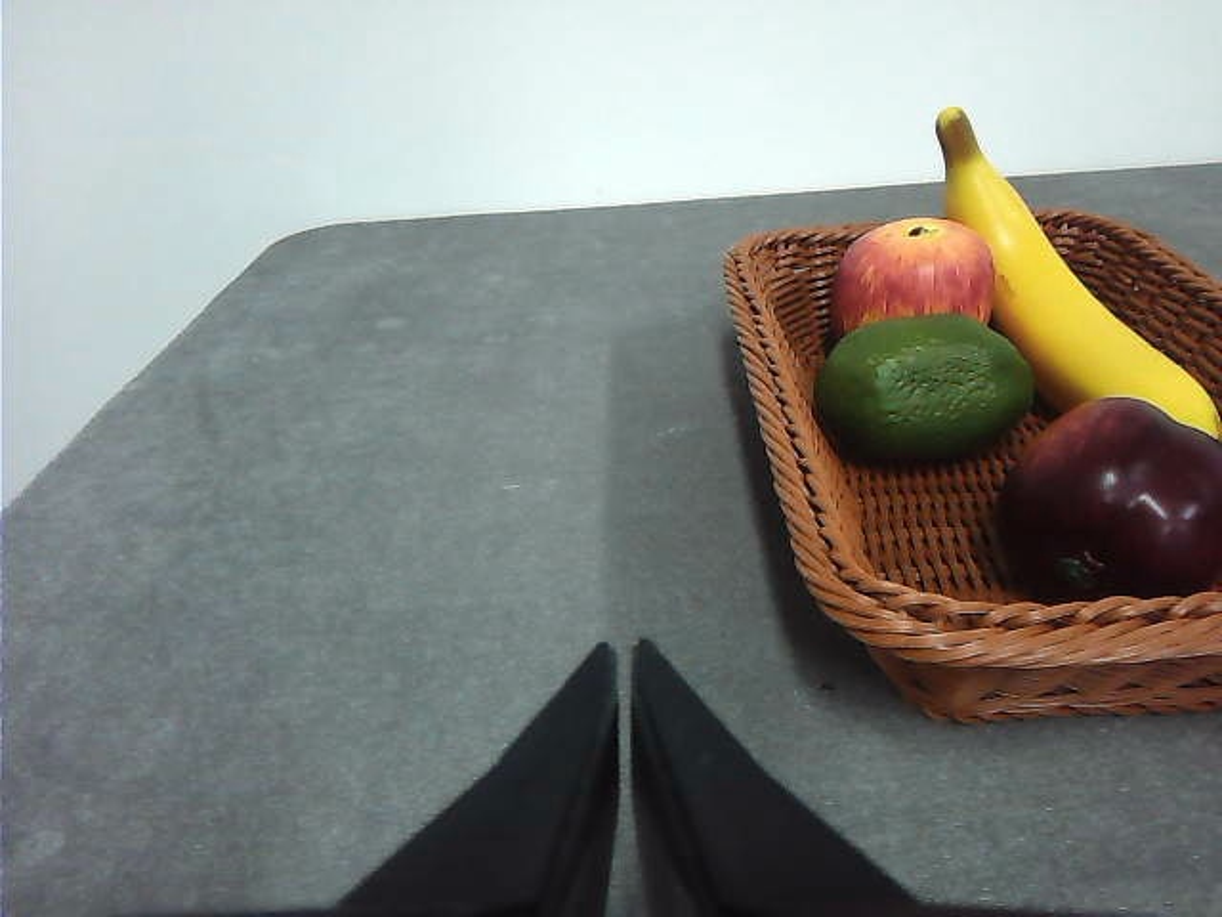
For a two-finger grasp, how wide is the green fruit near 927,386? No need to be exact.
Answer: 5 centimetres
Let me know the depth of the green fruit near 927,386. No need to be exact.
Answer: 32 centimetres
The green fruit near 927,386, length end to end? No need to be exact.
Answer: 8 centimetres
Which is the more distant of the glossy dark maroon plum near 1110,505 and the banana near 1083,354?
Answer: the banana
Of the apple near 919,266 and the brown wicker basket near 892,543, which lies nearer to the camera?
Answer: the brown wicker basket
